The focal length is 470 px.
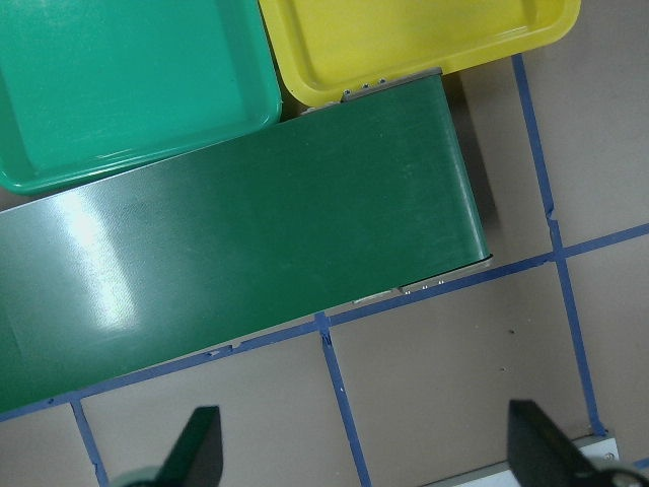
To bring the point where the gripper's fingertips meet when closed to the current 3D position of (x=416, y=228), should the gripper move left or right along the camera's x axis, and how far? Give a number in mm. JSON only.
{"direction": "right", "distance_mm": 58}

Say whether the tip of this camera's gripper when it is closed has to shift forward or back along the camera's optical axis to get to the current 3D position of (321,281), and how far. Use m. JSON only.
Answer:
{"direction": "forward", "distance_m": 0.210}

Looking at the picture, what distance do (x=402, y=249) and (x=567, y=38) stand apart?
25.9 cm

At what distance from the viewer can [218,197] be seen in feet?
1.19

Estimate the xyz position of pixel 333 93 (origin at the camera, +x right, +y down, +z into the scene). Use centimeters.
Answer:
(0.5, -12.6, 39.7)

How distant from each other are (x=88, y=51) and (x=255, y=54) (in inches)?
5.83

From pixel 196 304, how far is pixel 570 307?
13.91 inches

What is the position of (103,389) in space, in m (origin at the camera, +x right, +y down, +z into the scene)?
(-0.210, 0.137, 0.444)

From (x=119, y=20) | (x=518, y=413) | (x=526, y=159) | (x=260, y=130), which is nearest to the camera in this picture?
(x=518, y=413)

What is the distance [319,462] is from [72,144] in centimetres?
37.7

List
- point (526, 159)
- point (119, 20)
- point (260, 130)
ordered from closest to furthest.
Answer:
1. point (260, 130)
2. point (119, 20)
3. point (526, 159)

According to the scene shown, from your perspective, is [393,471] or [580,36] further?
[393,471]

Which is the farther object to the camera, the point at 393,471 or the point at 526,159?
the point at 393,471

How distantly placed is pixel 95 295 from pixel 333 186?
20.2 cm

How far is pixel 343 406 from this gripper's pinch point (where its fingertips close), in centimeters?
31.7

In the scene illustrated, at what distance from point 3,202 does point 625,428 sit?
64.1 cm

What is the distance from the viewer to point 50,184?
1.306ft

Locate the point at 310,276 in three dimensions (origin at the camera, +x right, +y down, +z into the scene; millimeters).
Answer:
(-12, 26, 369)

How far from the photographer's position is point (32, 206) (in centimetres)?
35.8

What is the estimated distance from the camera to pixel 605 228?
1.491 ft

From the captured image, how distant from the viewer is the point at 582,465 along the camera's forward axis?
0.361 feet

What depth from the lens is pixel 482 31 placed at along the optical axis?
424 millimetres

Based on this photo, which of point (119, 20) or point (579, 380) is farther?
point (579, 380)

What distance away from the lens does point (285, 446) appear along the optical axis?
462 mm

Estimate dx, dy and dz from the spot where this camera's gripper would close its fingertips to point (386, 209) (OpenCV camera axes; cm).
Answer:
(3.5, -8.4, 20.7)

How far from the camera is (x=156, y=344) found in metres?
0.37

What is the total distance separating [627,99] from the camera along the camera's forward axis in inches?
17.35
